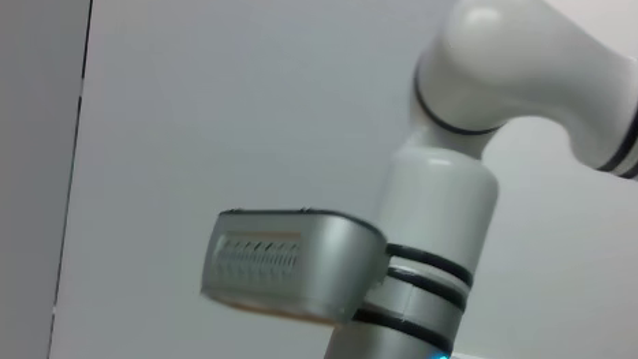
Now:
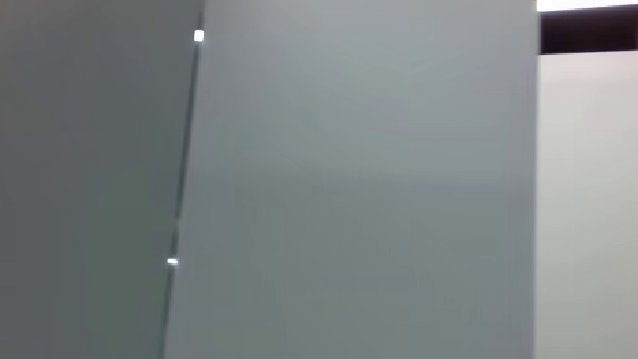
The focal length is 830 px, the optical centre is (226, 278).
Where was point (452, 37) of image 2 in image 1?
out of view
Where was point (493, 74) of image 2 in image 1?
out of view
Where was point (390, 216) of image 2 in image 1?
out of view
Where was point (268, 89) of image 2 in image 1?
out of view
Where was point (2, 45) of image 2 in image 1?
out of view
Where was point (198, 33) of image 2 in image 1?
out of view
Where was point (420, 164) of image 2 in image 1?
out of view
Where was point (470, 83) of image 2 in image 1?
out of view
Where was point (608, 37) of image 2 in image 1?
out of view
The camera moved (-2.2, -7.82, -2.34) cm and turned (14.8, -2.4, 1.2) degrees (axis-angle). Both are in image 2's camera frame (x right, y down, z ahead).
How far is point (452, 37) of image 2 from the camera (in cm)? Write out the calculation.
Same point in image 1: out of view, so can't triangulate
Depth by eye ≈ 94.8 cm
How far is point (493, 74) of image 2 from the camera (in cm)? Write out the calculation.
Same point in image 1: out of view, so can't triangulate
Depth by eye ≈ 92.4 cm
